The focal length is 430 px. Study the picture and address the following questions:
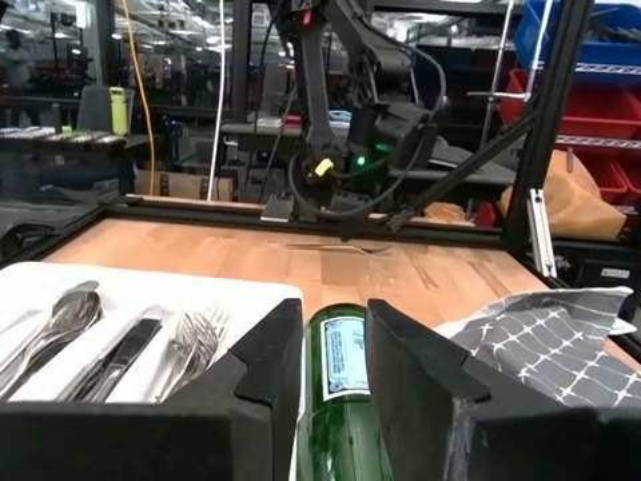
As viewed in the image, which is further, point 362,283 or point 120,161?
point 120,161

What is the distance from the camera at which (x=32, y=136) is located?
1907mm

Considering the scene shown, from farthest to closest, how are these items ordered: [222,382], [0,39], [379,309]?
[0,39] > [379,309] > [222,382]

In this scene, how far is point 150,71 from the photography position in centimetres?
345.5

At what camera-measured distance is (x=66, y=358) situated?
1.045 feet

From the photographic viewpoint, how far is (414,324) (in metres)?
0.086

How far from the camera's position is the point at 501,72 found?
9.529 feet

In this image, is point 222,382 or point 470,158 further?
point 470,158

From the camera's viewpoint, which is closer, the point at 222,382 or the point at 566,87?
the point at 222,382

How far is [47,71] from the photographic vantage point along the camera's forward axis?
3366 mm

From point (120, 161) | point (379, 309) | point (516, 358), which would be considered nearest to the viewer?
point (379, 309)

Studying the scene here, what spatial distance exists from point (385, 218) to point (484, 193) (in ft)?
1.517

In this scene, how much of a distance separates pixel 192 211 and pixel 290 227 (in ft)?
0.655

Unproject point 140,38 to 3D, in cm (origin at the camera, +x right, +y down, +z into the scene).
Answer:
(-147.1, -165.9, 341.9)

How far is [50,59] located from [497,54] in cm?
344.8

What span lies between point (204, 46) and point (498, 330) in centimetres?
364.8

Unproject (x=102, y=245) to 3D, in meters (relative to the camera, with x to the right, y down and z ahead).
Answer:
(-0.335, 0.007, 0.634)

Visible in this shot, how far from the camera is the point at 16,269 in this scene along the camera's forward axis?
1.382ft

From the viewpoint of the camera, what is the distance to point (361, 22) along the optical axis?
607 millimetres

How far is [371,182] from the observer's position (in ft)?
1.979

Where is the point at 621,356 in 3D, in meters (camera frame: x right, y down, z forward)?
(0.324, 0.125, 0.494)

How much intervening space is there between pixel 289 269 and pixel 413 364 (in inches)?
21.81

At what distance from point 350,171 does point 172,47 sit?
3428mm
